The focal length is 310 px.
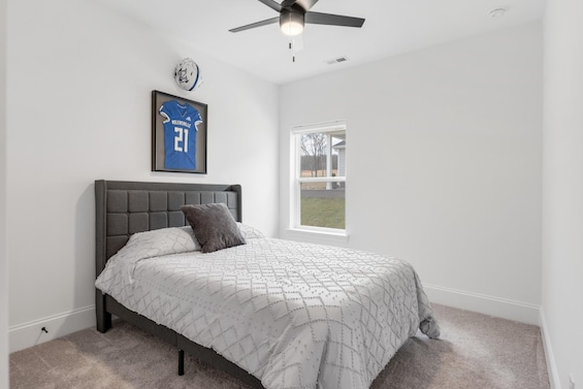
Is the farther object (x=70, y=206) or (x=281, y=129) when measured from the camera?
(x=281, y=129)

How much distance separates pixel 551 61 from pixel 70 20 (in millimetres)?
3560

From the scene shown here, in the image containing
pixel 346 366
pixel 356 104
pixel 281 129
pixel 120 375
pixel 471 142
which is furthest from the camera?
pixel 281 129

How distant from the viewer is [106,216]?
252 centimetres

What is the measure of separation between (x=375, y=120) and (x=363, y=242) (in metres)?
1.45

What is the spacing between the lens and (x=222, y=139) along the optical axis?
146 inches

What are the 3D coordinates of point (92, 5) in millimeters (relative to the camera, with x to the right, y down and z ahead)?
(-1633, -1549, 2491)

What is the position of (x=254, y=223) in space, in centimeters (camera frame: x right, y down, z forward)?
(-49, 38, 416)

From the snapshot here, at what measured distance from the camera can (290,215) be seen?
4450 millimetres

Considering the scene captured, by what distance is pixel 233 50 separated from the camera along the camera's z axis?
3359mm

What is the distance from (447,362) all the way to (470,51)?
2.77 meters

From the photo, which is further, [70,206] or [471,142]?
[471,142]

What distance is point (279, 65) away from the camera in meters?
3.79

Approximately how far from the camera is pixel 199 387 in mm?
1827

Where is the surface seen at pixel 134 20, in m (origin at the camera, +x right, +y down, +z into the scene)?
(-1.42, -1.58, 2.77)

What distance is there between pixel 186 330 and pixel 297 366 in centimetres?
80

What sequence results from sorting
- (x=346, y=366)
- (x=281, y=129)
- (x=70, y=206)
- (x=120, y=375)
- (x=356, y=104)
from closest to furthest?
(x=346, y=366)
(x=120, y=375)
(x=70, y=206)
(x=356, y=104)
(x=281, y=129)

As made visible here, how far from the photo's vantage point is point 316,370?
134 centimetres

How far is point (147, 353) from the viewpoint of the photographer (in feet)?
7.18

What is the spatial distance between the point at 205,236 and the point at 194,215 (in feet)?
0.75

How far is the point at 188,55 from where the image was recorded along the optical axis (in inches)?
128

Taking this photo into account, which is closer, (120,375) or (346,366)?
(346,366)

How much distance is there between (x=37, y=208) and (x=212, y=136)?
1783 mm
